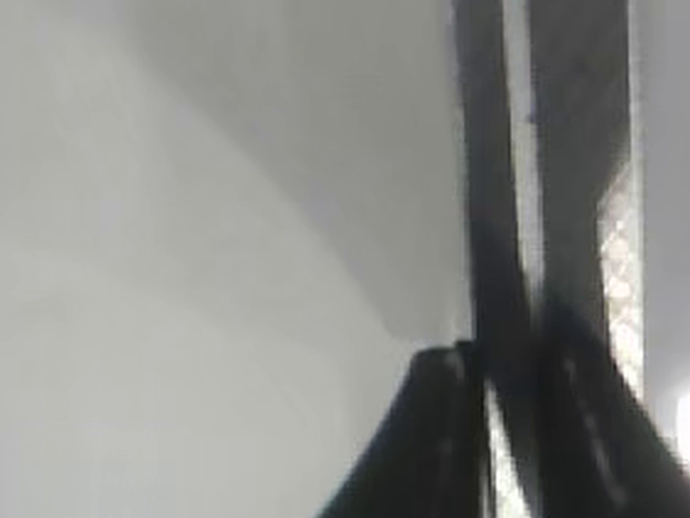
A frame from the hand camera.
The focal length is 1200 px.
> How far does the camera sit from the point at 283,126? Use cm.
about 11.7 cm
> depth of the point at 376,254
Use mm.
about 124 mm
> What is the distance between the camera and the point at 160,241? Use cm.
about 12.7 cm
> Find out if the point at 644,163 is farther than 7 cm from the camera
yes
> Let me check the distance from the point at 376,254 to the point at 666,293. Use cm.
about 2.9 cm
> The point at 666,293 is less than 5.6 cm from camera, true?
no
